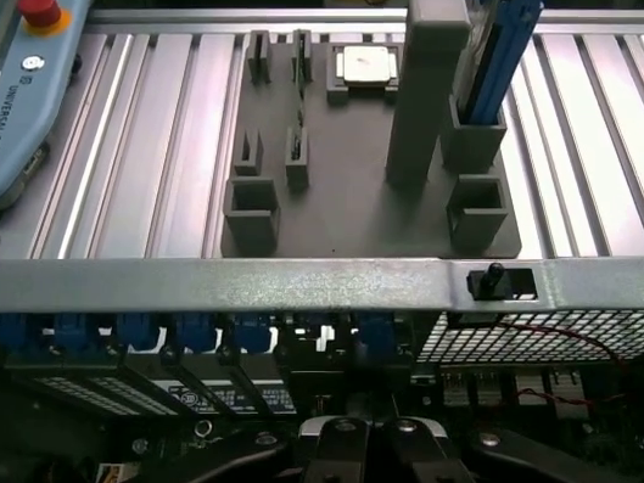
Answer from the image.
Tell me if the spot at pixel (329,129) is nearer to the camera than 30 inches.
Yes.
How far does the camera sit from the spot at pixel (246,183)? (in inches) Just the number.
12
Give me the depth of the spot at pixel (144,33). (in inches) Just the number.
18
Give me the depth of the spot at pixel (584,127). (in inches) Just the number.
15
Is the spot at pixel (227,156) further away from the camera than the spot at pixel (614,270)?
Yes.
